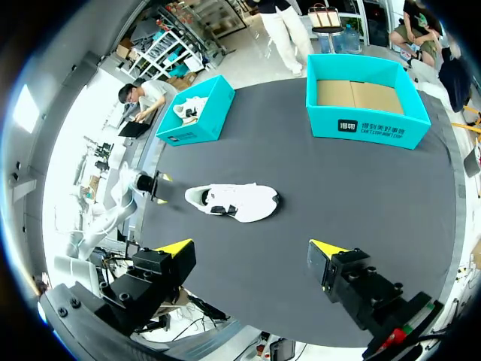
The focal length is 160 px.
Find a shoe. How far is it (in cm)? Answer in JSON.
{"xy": [248, 203], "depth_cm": 45.3}
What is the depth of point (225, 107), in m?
0.667
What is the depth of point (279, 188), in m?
0.474
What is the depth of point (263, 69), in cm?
192.5
